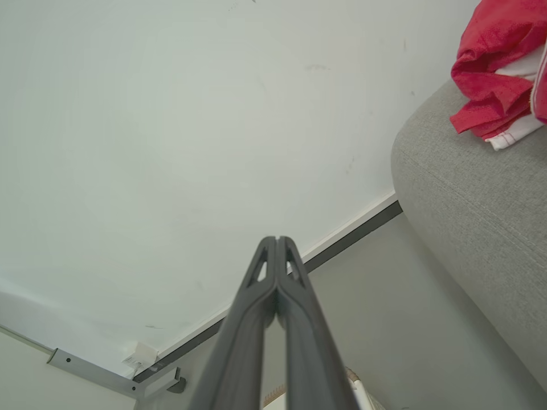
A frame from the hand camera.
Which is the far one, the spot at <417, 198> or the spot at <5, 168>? the spot at <5, 168>
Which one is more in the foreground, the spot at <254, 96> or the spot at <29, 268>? the spot at <254, 96>
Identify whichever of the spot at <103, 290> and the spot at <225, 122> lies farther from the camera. the spot at <103, 290>
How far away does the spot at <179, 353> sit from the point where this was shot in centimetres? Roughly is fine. around 98 cm
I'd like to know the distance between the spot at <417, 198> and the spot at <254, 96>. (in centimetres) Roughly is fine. around 40 cm
